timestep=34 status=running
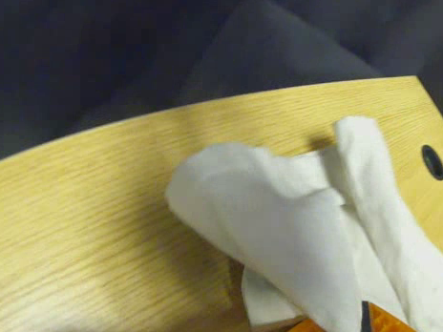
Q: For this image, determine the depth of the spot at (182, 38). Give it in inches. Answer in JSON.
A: {"value_in": 20.1}
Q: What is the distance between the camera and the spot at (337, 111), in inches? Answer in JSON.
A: {"value_in": 10.3}
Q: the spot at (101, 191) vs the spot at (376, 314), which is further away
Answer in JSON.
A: {"value": "spot at (101, 191)"}
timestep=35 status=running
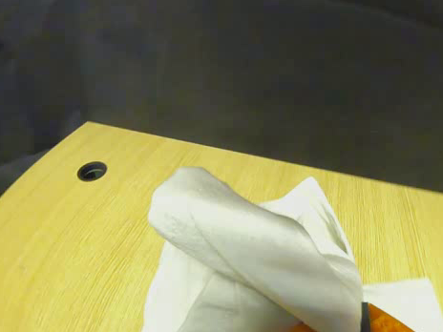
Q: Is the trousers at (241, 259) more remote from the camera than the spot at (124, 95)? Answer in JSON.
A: {"value": false}
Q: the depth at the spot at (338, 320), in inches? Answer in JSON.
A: {"value_in": 4.1}
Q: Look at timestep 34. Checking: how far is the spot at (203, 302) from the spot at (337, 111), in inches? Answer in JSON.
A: {"value_in": 8.5}
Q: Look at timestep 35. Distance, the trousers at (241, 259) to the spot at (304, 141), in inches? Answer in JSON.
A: {"value_in": 15.4}
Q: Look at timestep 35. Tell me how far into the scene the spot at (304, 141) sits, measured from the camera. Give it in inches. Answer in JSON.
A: {"value_in": 18.8}
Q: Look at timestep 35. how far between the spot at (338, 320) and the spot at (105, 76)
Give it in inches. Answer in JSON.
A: {"value_in": 22.5}
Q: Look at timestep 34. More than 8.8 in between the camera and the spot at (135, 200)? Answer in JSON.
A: {"value": false}
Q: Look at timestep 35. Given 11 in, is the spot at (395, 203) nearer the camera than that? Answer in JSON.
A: {"value": false}
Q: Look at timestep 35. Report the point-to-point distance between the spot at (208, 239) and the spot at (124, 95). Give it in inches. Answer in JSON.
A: {"value_in": 19.7}
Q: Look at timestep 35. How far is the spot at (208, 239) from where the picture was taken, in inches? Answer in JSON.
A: {"value_in": 4.7}
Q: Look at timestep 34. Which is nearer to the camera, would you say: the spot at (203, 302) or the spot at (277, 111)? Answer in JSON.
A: {"value": "spot at (203, 302)"}
